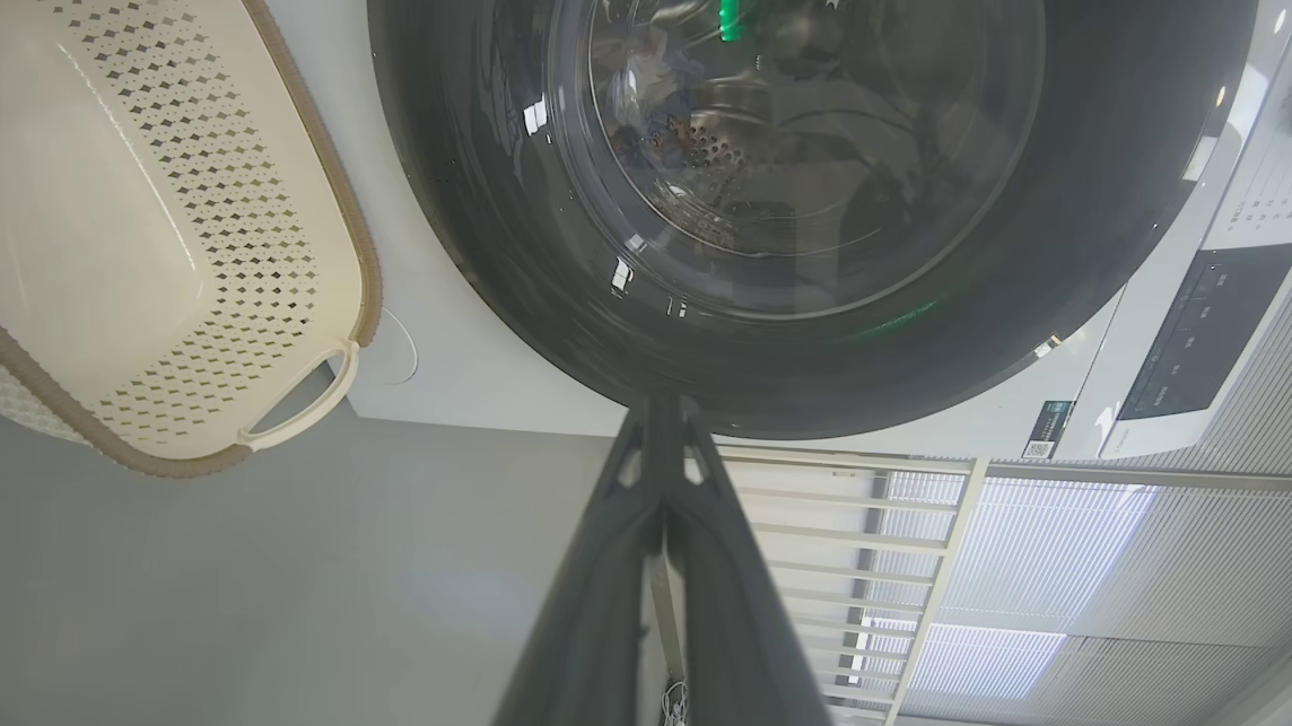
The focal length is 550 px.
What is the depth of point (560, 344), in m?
0.398
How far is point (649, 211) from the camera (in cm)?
39.4
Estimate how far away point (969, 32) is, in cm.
29.8
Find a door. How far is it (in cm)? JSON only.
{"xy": [497, 202], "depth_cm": 35.4}
